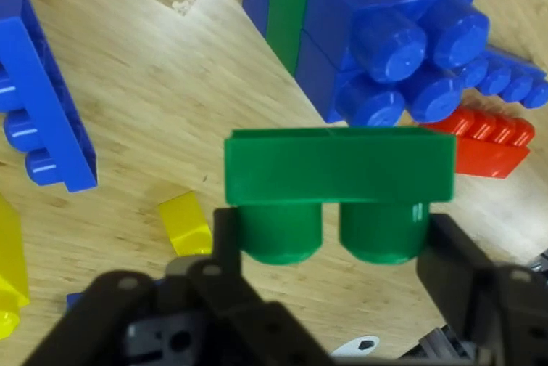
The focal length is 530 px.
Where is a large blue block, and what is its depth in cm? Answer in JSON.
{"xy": [391, 13], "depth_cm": 21.5}
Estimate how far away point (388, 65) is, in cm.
21.3
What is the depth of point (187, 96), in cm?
35.9
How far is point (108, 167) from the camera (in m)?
0.378
